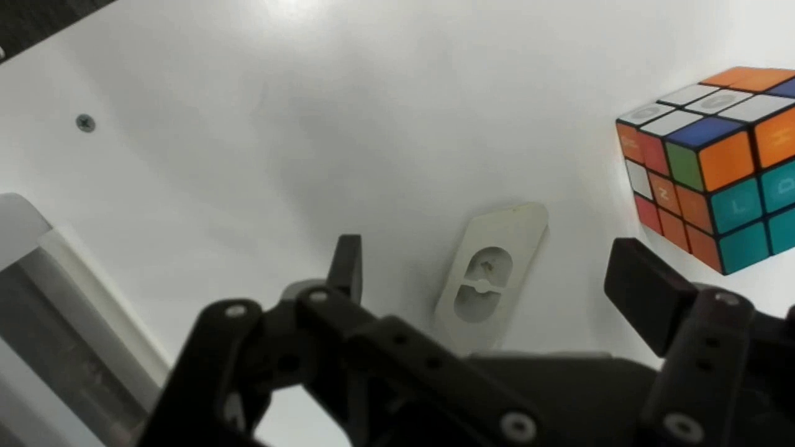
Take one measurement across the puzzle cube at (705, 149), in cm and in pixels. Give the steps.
True size ≈ 8.1 cm
Edges: (705, 79), (705, 263)
Size in the image = 263 - 79 = 184 px
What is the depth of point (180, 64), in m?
0.190
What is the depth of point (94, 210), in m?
0.211
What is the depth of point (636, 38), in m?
0.197
